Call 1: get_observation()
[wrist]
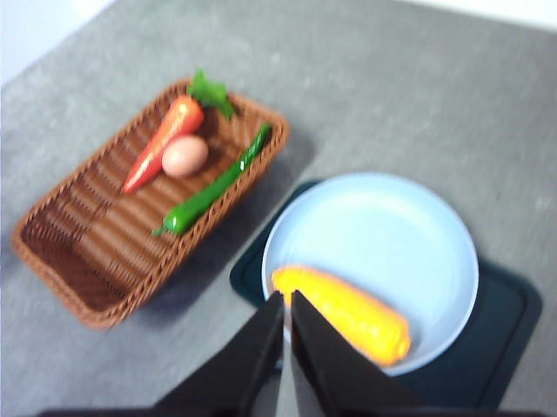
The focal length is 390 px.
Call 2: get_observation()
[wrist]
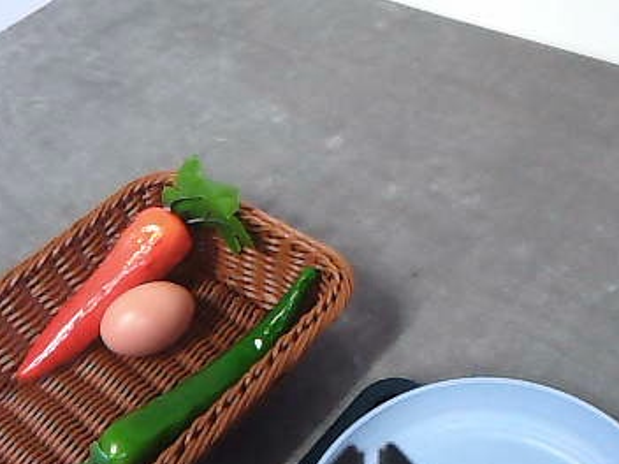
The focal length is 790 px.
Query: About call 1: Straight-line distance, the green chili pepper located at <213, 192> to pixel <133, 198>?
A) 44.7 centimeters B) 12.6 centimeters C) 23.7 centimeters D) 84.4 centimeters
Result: B
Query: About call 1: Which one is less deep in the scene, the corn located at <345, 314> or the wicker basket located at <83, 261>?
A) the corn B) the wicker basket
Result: A
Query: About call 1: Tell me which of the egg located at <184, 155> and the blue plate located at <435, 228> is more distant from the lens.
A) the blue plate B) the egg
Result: B
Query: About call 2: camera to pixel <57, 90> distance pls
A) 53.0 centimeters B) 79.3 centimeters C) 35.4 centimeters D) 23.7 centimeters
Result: B
